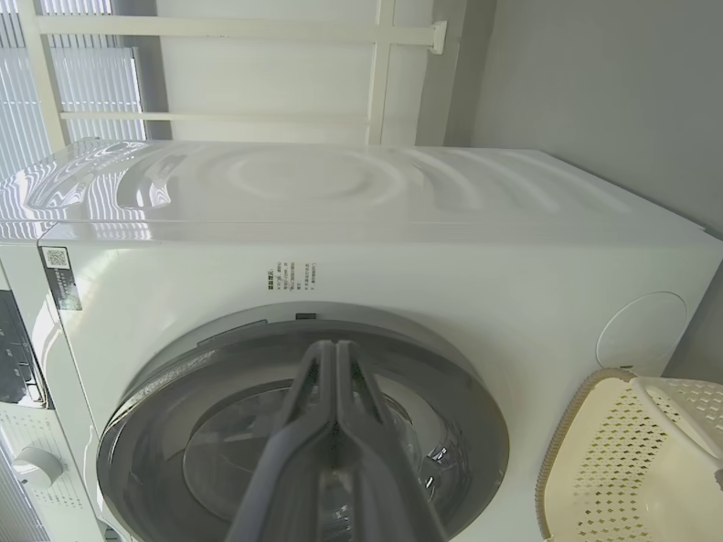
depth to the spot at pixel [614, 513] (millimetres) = 580
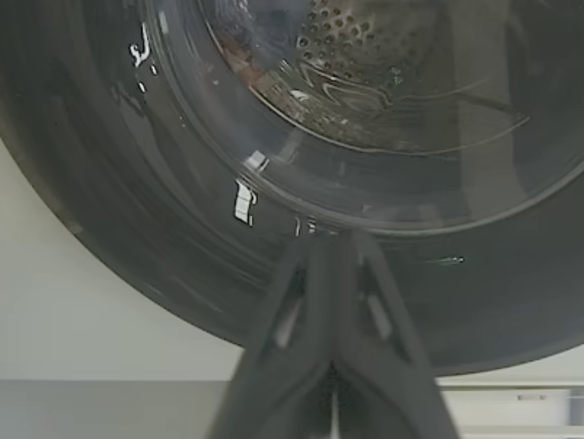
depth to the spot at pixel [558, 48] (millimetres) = 386
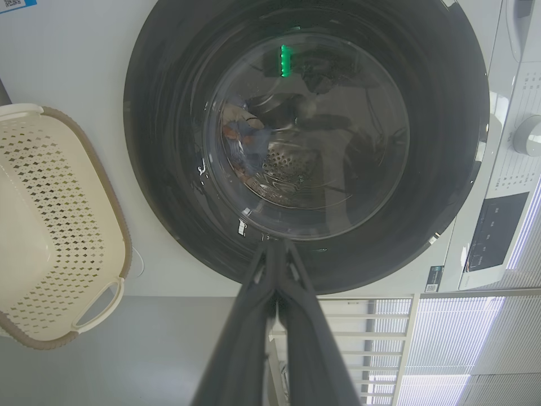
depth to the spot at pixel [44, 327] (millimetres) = 371
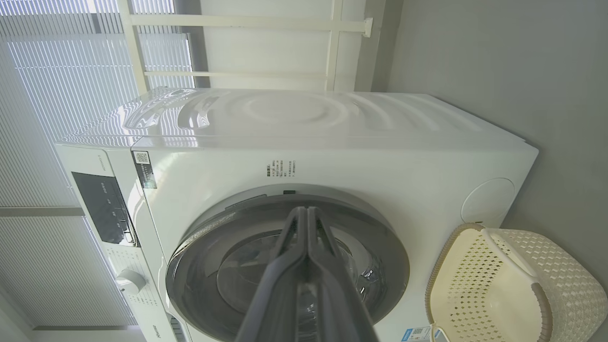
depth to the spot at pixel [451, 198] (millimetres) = 472
